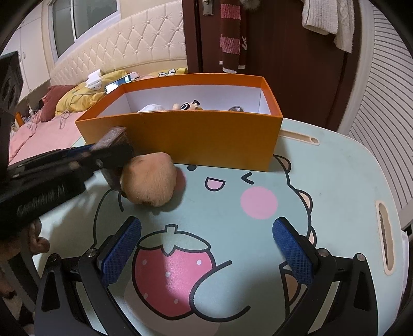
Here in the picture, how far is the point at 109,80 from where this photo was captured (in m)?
0.653

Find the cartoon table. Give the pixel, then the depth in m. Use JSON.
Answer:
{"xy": [335, 181], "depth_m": 0.147}

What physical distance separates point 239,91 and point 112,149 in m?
0.191

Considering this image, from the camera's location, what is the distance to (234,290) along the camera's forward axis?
3.56 inches

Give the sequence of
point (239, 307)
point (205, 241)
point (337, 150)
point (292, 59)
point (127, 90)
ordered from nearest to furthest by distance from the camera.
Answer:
1. point (239, 307)
2. point (205, 241)
3. point (337, 150)
4. point (127, 90)
5. point (292, 59)

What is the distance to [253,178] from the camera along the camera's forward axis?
0.521ft

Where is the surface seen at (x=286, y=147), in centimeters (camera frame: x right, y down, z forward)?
(10.5, -3.2, 18.9)

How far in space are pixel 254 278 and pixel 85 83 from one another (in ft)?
4.116

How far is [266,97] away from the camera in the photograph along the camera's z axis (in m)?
0.170

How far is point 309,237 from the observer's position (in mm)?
110

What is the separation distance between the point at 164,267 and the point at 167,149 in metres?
0.114

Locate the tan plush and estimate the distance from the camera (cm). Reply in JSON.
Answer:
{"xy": [149, 178], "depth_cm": 12.6}

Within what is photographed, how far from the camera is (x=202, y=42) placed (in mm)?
548

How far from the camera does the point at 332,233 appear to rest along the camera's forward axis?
10.8 cm

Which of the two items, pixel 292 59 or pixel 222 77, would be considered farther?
pixel 292 59

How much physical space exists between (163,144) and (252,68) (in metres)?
0.642

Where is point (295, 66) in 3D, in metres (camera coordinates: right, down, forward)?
(0.382, -0.446, 0.484)

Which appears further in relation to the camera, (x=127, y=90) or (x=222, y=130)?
(x=127, y=90)

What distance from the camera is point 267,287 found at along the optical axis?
89mm
